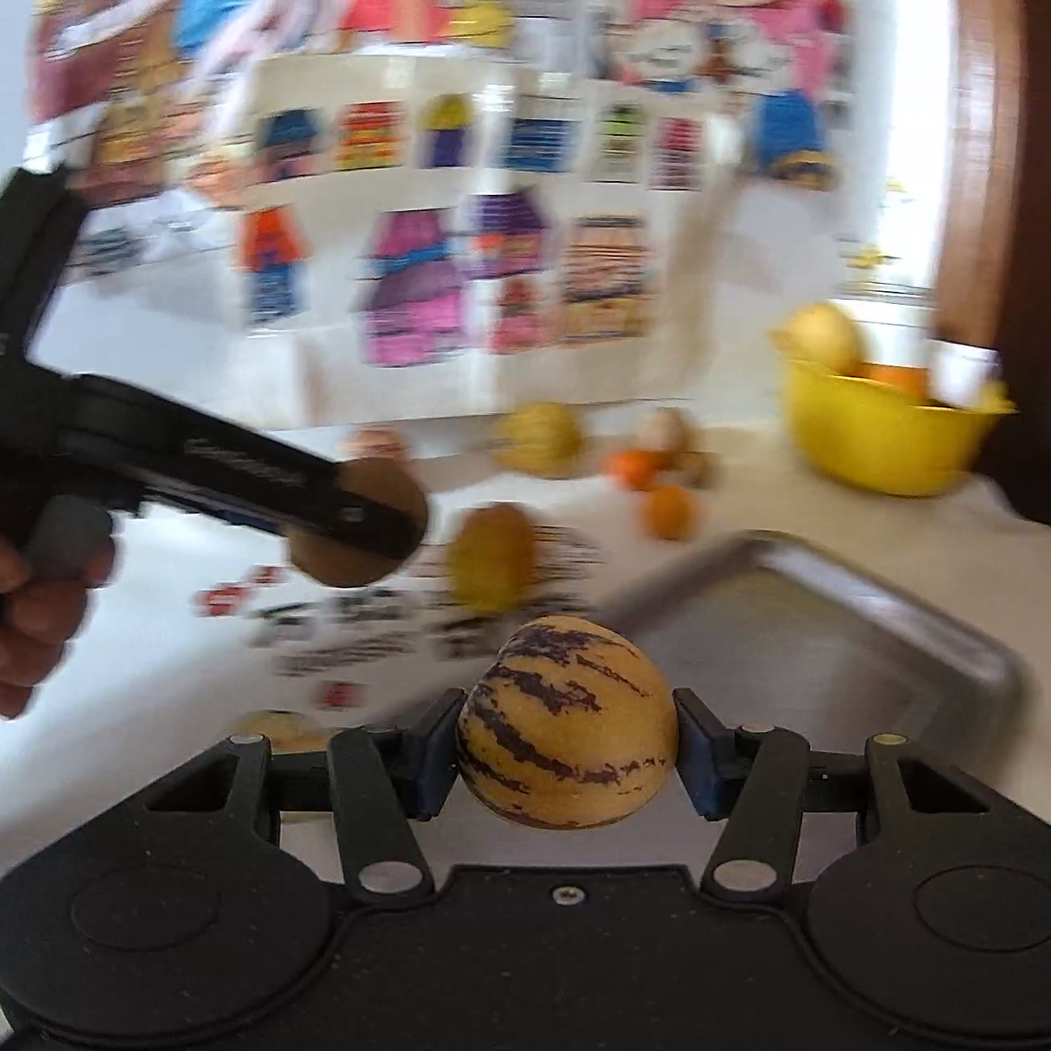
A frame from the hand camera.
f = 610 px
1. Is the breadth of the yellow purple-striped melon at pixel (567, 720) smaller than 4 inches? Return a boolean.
True
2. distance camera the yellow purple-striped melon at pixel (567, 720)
10.9 centimetres.
